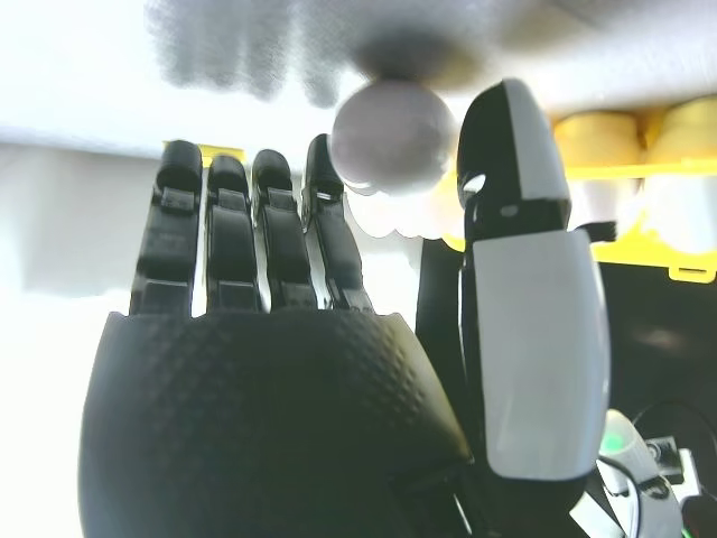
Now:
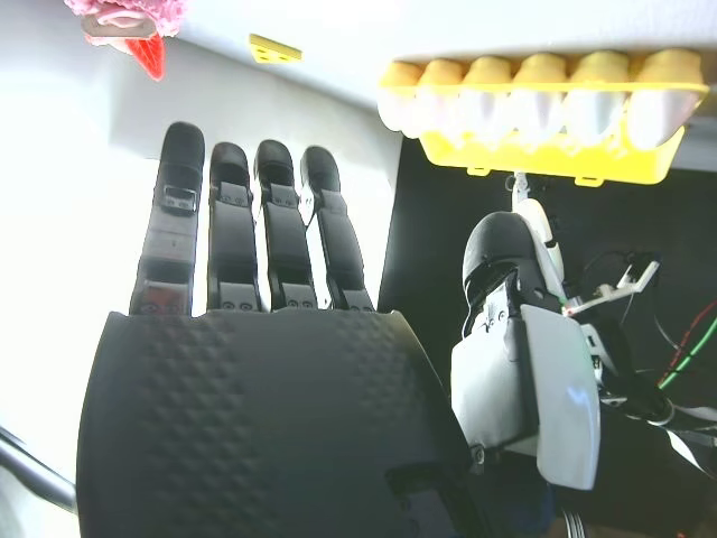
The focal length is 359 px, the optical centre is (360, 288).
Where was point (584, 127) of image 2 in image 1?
[685, 233]
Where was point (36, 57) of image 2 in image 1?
out of view
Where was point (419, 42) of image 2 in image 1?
hidden
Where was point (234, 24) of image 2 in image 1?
[142, 133]
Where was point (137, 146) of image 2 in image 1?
[63, 286]
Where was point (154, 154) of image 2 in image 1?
[87, 290]
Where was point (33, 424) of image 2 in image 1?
out of view
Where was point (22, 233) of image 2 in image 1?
out of view
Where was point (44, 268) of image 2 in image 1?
out of view
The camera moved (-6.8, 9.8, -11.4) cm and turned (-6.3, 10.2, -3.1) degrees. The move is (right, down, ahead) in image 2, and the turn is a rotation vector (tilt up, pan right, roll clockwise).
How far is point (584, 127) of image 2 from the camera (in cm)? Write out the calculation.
In image 1: (685, 233)
Lens distortion: too large to triangulate
Depth ≈ 28.5 cm
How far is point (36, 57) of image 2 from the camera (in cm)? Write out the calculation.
In image 1: out of view, so can't triangulate
Depth ≈ 27.5 cm
